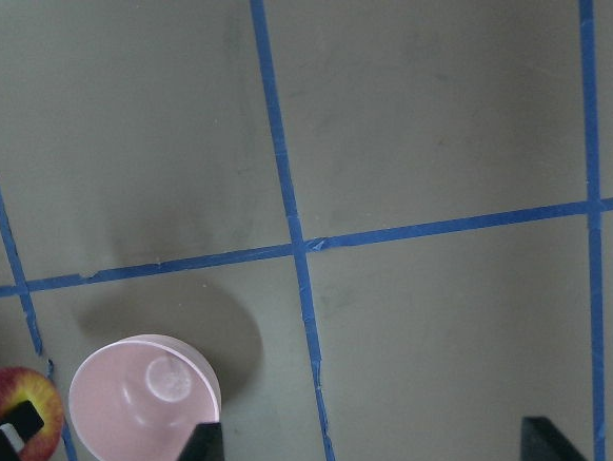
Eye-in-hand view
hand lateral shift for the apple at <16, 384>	22.5 centimeters to the left
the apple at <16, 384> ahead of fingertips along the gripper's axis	15.9 centimeters
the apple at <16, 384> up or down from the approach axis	down
